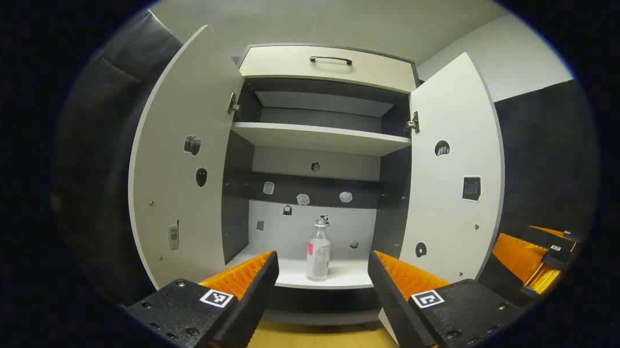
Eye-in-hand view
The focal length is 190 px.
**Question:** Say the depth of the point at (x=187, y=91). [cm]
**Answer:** It's about 21.3 cm away.

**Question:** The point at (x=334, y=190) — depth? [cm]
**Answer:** It's about 66.7 cm away.

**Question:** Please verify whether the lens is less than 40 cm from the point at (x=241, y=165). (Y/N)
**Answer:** N.

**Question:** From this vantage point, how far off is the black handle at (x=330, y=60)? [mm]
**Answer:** It's about 424 mm away.

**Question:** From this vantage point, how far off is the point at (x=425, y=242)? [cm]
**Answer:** The camera is 30.2 cm from the point at (x=425, y=242).

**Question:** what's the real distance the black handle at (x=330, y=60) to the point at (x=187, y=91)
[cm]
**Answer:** Estimated: 39.3 cm.

